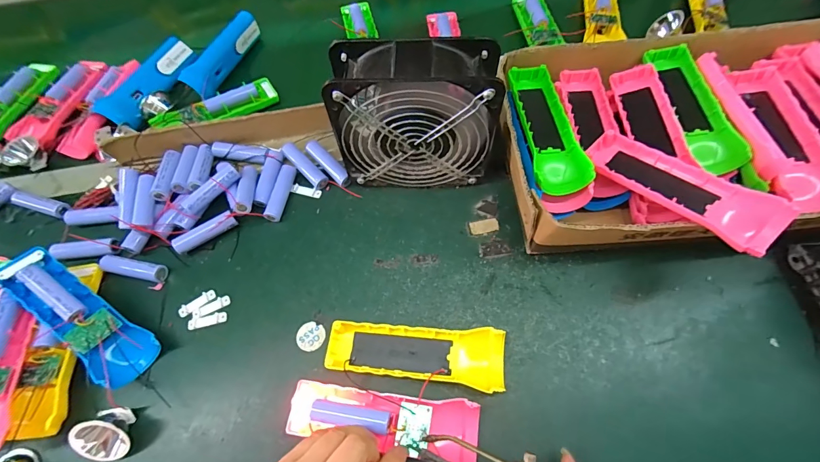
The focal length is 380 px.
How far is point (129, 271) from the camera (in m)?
0.386
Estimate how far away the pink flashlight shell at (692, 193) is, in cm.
32.6
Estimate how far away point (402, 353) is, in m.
0.322
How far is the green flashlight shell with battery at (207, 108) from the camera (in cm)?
48.6
